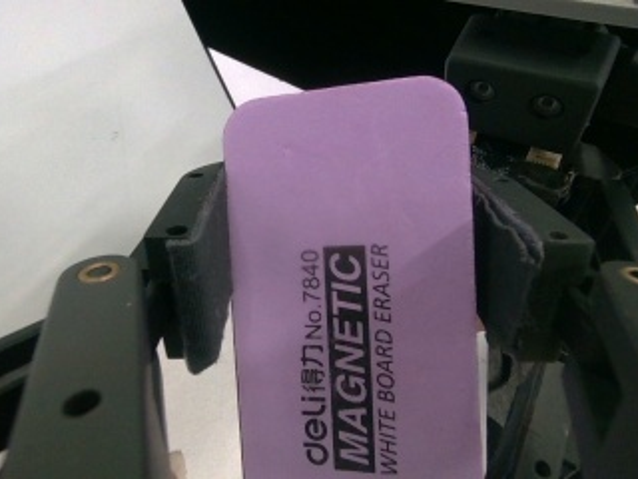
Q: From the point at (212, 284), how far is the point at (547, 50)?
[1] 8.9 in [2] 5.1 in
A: 2
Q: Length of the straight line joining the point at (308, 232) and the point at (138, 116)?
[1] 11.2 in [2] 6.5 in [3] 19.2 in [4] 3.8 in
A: 2
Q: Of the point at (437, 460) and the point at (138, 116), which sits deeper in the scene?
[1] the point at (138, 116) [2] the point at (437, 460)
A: 1
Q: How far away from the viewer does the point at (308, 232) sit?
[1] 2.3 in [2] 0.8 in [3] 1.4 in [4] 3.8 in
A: 4
